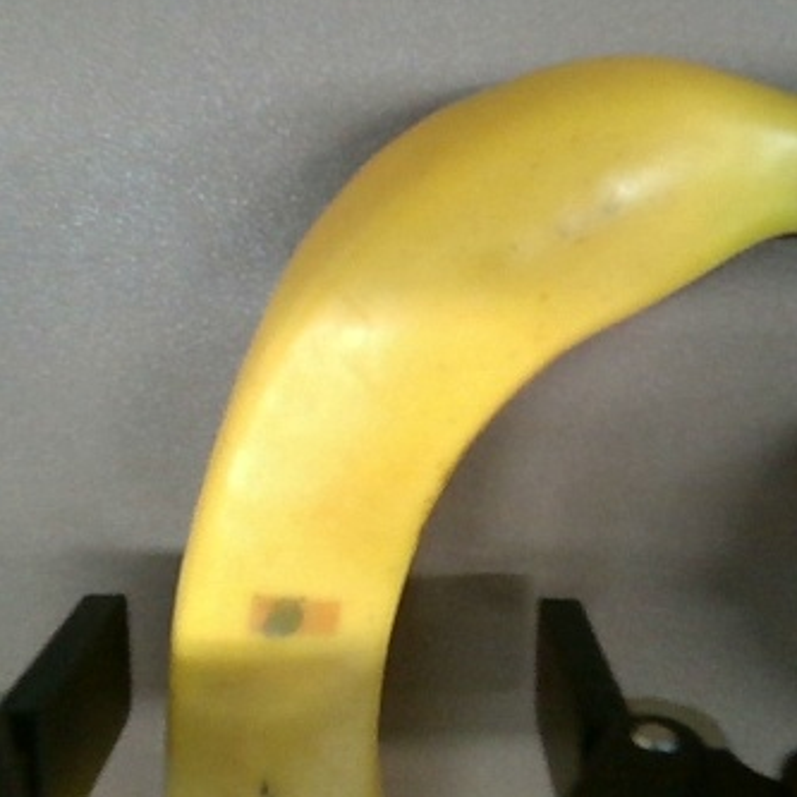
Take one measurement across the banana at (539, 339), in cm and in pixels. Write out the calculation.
Actual span ~ 12.4 cm
Edges: (167, 755), (766, 86)
Apparent span = sqrt((766 - 167)**2 + (755 - 86)**2) = 898 px
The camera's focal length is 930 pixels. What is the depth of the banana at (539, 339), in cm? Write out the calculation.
Depth = focal length * actual span / apparent span = 930 * 12.4 / 898 = 12.8 cm
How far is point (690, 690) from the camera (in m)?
0.16
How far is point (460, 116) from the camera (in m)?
0.13
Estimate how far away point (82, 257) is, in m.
0.16
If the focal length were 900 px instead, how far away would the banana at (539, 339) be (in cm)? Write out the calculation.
Depth = focal length * actual span / apparent span = 900 * 12.4 / 898 = 12.4 cm
